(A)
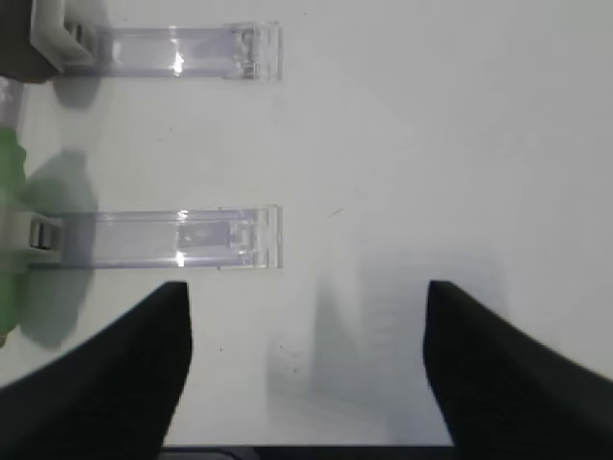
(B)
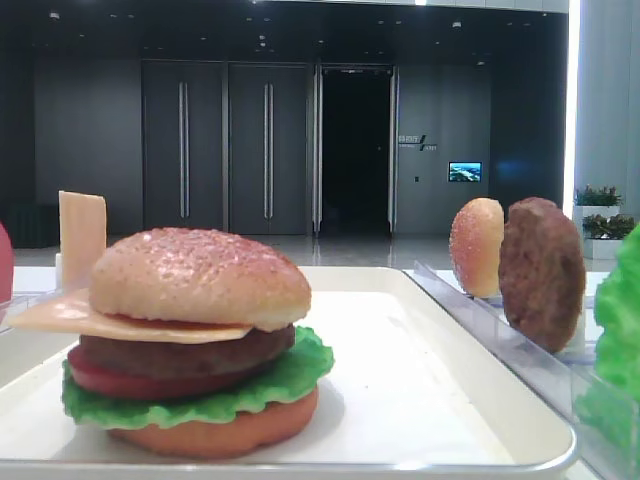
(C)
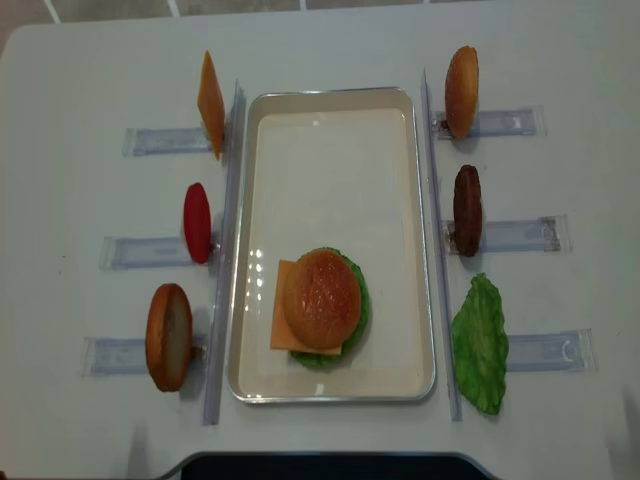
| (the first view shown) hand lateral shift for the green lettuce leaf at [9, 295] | 6 in left |
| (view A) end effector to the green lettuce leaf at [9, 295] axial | 5 in |
